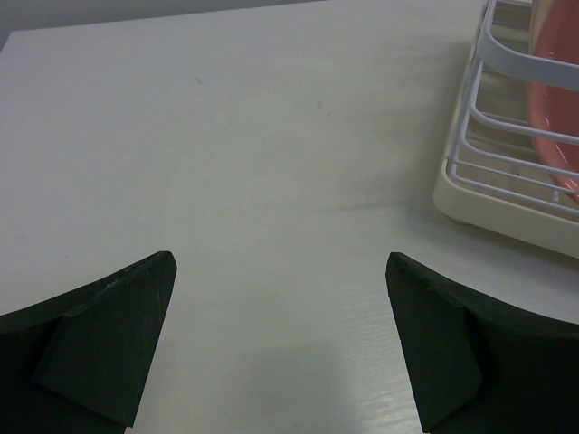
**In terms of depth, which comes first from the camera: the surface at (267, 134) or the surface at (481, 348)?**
the surface at (481, 348)

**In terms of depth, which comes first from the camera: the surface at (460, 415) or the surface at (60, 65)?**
the surface at (460, 415)

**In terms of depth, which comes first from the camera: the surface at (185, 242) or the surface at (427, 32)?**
the surface at (185, 242)

